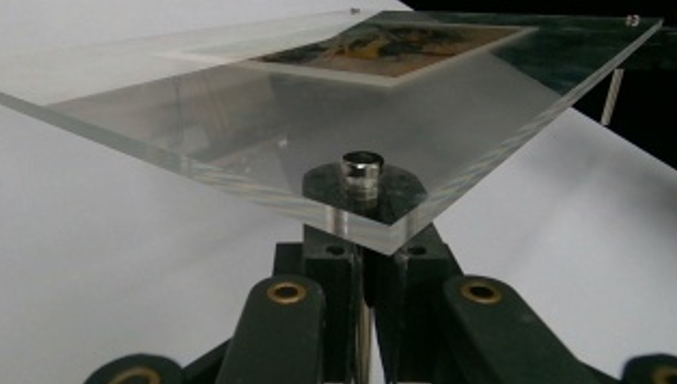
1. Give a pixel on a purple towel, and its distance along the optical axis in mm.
There isn't a purple towel in this view.
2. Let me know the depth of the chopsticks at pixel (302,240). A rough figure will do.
I can't see the chopsticks here.
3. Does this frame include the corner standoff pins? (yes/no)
Yes
